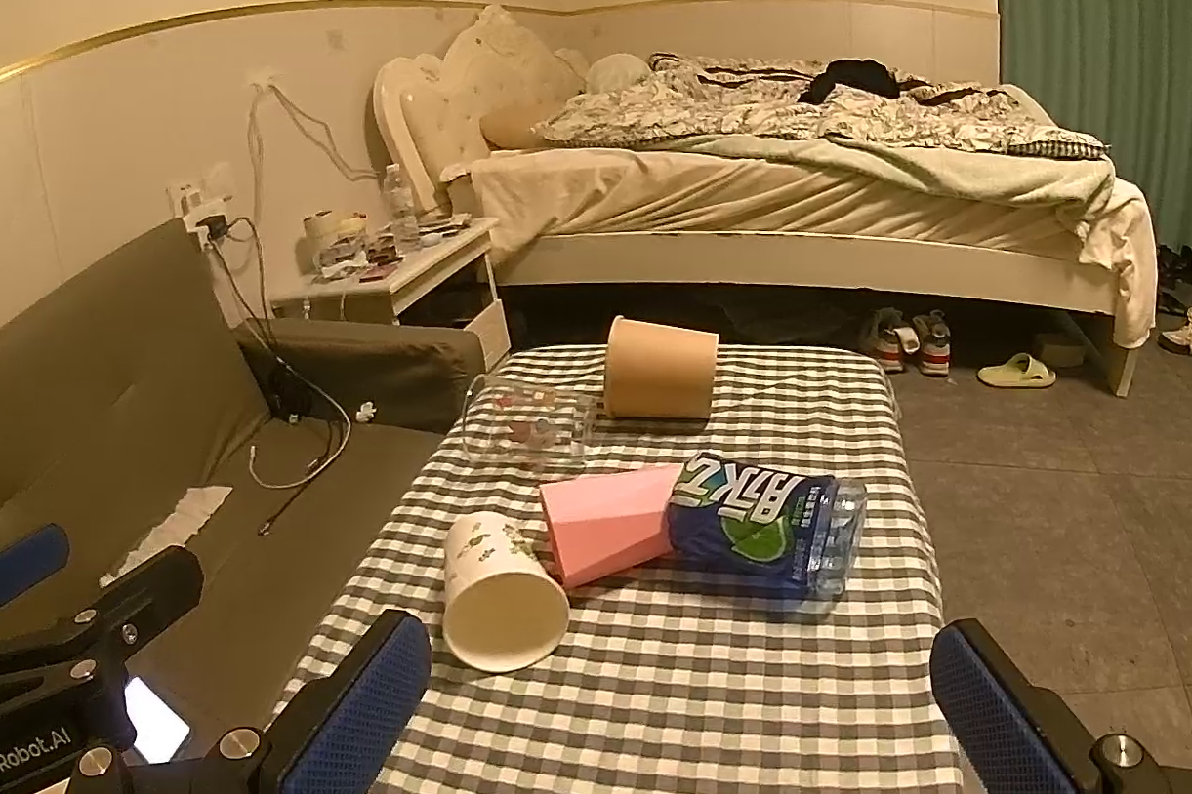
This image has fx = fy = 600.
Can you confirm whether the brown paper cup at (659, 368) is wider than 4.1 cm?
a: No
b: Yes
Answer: b
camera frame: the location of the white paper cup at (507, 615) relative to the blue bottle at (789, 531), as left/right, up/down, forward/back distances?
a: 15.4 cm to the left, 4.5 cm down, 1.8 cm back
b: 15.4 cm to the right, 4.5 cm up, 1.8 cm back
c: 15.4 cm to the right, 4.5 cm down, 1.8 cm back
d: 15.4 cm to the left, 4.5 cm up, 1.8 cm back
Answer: a
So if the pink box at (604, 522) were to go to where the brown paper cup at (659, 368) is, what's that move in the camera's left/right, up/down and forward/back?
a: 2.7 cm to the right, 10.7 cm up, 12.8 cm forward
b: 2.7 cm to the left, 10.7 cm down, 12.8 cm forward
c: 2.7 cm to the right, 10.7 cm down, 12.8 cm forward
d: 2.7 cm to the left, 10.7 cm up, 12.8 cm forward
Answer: a
